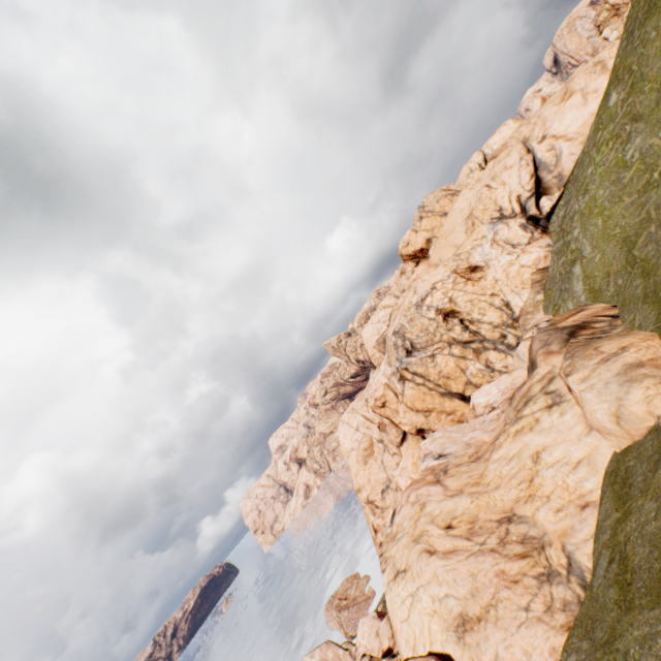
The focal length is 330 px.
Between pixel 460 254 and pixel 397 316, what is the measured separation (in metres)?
10.6

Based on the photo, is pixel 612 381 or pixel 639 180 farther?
pixel 639 180

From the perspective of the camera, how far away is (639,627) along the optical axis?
7.68 metres

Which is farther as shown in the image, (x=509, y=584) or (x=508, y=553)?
(x=508, y=553)

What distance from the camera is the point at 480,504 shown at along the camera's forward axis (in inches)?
628

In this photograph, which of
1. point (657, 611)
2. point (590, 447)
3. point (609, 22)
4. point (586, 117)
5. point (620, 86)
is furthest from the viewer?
point (609, 22)

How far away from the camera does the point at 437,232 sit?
56.2m

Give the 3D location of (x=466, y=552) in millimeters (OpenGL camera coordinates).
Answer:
(5792, -9447, -14094)

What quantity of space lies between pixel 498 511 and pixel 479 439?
7153 mm

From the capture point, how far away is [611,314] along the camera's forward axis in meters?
18.2

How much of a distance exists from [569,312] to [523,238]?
728 inches

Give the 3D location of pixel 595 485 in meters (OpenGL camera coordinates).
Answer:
(10.29, -6.04, -12.84)

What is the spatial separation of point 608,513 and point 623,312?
37.1 feet

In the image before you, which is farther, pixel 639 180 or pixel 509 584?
pixel 639 180

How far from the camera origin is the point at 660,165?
18.2 metres

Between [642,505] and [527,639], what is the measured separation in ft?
19.3

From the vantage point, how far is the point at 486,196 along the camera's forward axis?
37688 mm

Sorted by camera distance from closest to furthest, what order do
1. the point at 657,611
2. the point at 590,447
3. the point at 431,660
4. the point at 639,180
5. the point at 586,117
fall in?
the point at 657,611 → the point at 431,660 → the point at 590,447 → the point at 639,180 → the point at 586,117

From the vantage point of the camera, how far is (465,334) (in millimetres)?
35156

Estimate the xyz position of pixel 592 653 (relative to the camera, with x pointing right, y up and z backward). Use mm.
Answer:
(6981, -8606, -8812)

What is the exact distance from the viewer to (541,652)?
1052 cm

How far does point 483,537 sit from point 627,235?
1850 centimetres

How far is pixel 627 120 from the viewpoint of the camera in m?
21.1
